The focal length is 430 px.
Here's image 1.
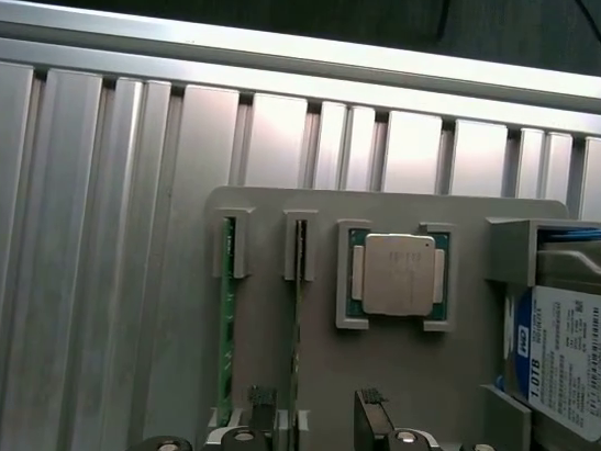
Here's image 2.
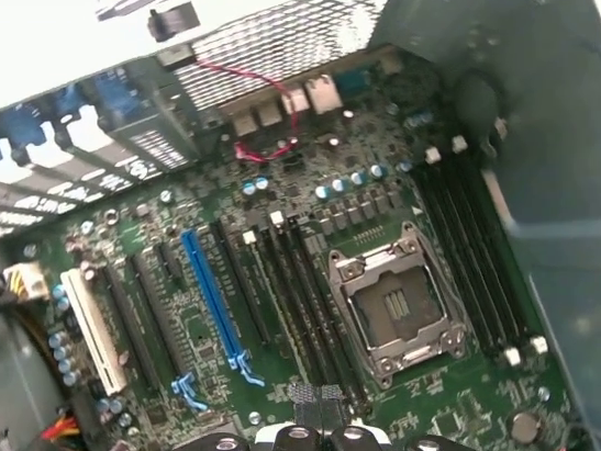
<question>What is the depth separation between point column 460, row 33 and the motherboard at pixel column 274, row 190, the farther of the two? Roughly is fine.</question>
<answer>About 7 cm.</answer>
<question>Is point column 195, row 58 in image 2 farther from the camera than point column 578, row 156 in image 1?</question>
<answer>Nope.</answer>
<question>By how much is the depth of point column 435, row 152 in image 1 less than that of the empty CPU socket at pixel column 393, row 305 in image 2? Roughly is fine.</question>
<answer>5 cm.</answer>
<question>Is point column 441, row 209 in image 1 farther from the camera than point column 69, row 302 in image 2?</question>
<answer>Nope.</answer>
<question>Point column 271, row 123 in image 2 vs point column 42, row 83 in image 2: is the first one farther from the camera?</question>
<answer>Yep.</answer>
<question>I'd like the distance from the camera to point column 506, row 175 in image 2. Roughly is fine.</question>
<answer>About 29 cm.</answer>
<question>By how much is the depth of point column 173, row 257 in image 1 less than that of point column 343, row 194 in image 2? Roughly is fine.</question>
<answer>6 cm.</answer>
